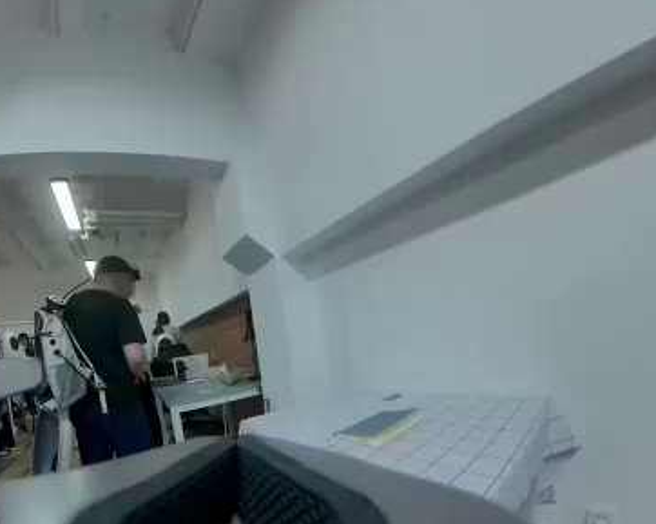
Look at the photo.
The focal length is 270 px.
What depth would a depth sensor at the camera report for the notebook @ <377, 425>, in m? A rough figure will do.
roughly 0.7 meters

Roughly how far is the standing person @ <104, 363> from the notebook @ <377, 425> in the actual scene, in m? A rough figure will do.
roughly 1.2 meters

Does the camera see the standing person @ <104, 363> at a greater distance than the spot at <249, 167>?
no

